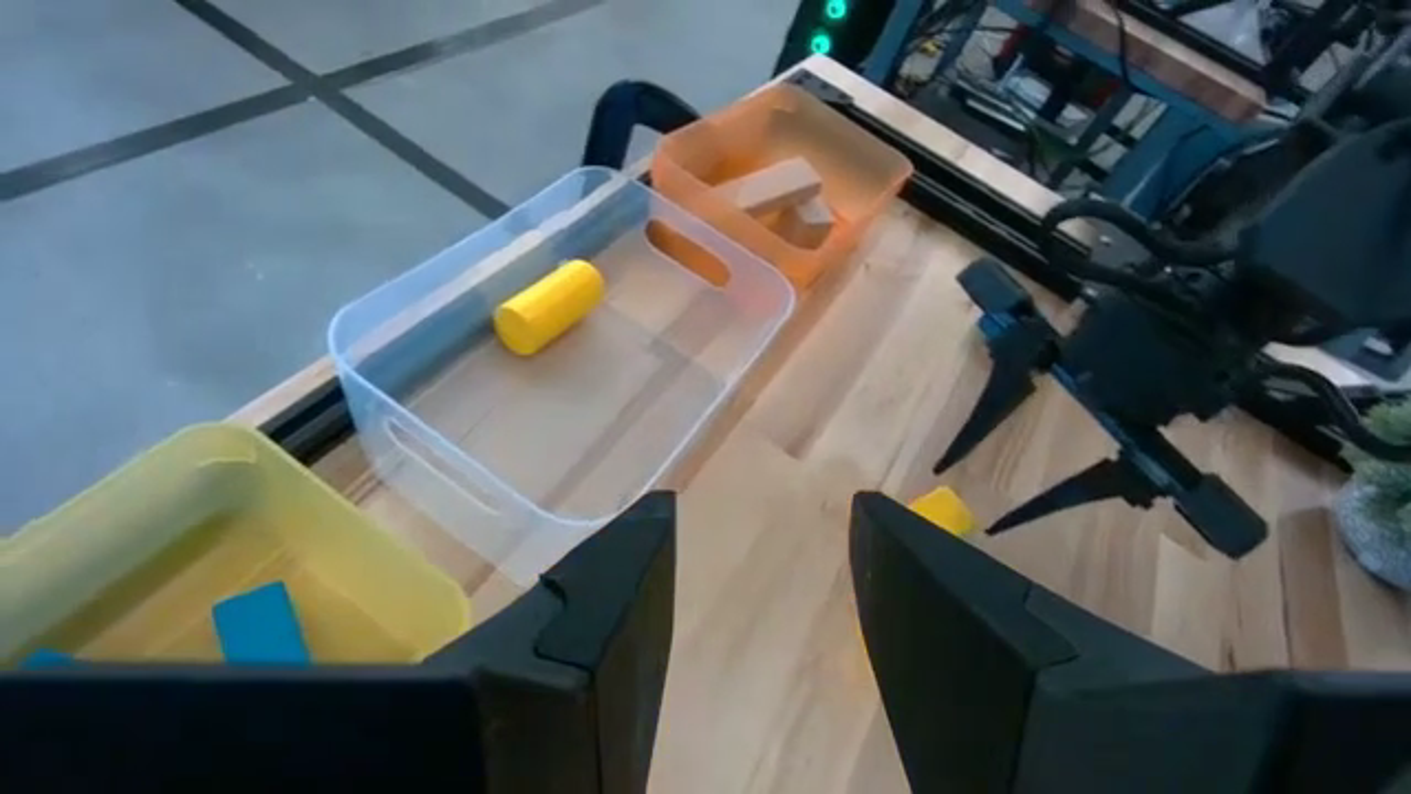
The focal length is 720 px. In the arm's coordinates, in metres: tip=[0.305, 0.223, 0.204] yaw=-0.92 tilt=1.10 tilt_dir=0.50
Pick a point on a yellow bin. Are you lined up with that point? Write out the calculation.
Yellow bin: pixel (212, 519)
Where the gripper would land if lowered straight down: below the image
Error right in the image ~ -0.158 m
Error up in the image ~ 0.093 m
Image right, in the arm's axes = (cos(yaw), sin(yaw)) = (cos(-0.92), sin(-0.92)) = (0.606, -0.796)
Image up, in the arm's axes = (-sin(yaw), cos(yaw)) = (0.796, 0.606)
Move = error right * image right + error up * image up = -0.158 * (0.606, -0.796) + 0.093 * (0.796, 0.606) = (-0.022, 0.182) m
New position = tip + move = (0.305, 0.223) + (-0.022, 0.182) = (0.283, 0.405) m
Length of the move = sqrt((-0.022)**2 + 0.182**2) = 0.183 m
Lined up (within 0.02 m)? 0.183 >= 0.02, so no
